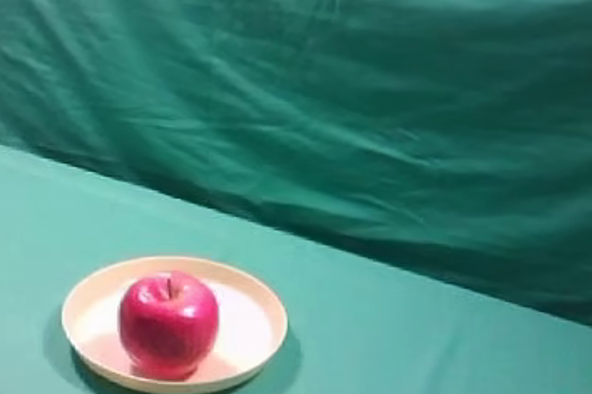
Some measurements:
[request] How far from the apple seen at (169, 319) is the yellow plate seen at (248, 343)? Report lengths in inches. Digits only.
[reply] 4.2
